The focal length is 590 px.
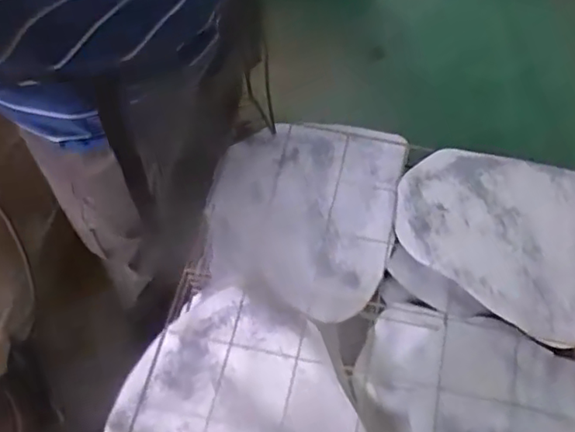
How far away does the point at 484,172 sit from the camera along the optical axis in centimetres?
96.6

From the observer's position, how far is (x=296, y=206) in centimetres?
97.4

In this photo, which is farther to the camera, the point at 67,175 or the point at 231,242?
the point at 231,242

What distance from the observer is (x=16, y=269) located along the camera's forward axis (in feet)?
2.969

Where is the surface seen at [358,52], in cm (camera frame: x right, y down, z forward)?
(30.8, -70.5, 254.8)

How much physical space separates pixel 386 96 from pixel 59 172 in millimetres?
1951

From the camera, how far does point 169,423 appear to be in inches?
30.87

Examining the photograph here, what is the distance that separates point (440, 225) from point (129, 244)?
0.470 metres

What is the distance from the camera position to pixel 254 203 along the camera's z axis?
97.6cm

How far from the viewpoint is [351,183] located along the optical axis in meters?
0.980

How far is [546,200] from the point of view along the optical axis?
0.943m

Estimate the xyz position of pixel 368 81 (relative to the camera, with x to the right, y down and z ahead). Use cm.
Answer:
(35.1, -57.9, 253.9)

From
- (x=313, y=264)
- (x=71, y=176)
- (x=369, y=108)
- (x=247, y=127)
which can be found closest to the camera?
(x=71, y=176)

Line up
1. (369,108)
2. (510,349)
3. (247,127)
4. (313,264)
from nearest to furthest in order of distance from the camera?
1. (510,349)
2. (313,264)
3. (247,127)
4. (369,108)

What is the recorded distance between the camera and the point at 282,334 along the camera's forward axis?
843mm

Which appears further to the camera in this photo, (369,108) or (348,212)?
(369,108)

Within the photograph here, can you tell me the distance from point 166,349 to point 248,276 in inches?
6.32

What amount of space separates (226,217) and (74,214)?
0.780ft

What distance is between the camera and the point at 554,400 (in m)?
0.806

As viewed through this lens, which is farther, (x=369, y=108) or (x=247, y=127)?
(x=369, y=108)

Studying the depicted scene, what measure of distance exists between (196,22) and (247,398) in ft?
1.626

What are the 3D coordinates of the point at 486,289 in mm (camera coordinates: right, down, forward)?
(290, 107, 854)

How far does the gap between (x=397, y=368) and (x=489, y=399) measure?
13.2cm
